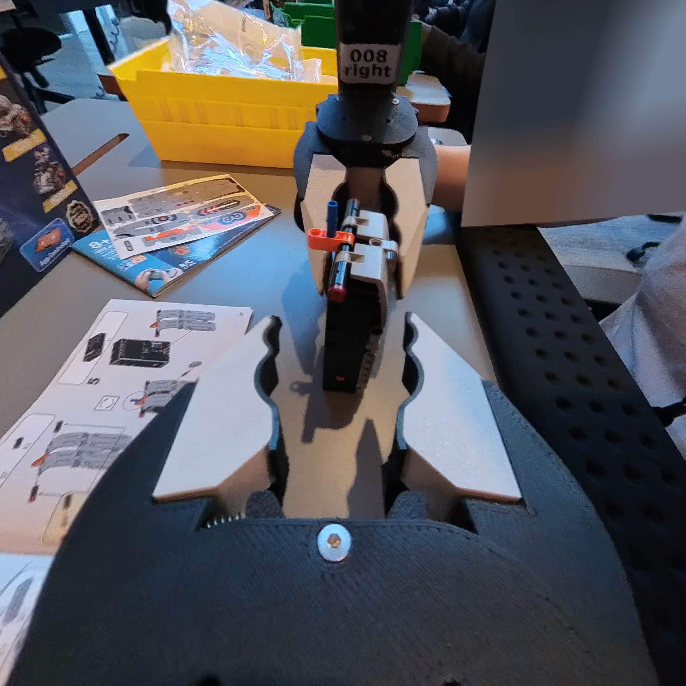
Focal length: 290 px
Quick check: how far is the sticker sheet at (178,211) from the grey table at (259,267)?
5.7 inches
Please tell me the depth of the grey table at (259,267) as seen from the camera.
11.7 inches
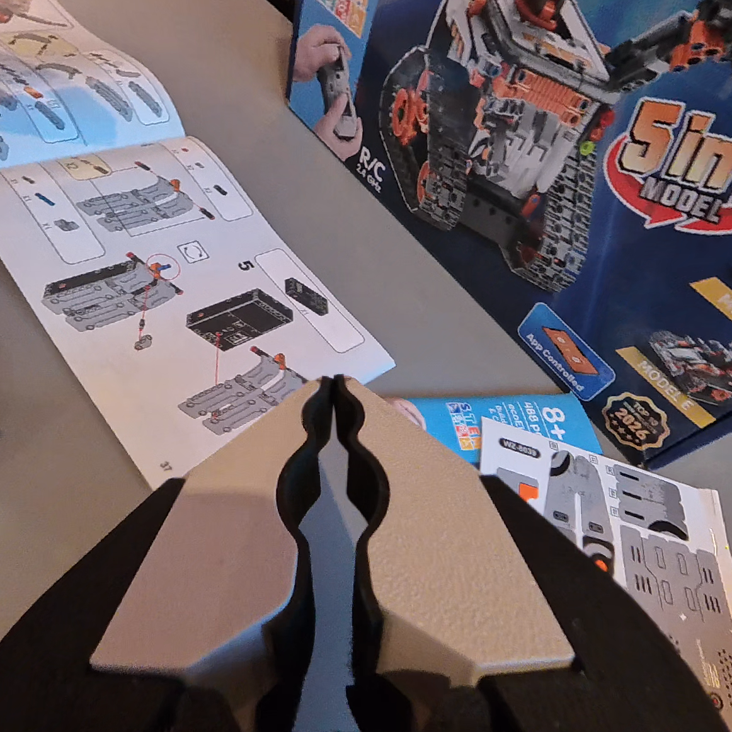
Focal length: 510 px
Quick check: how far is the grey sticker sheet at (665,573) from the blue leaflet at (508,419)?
3.8 inches
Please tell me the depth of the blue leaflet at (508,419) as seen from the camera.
9.6 inches
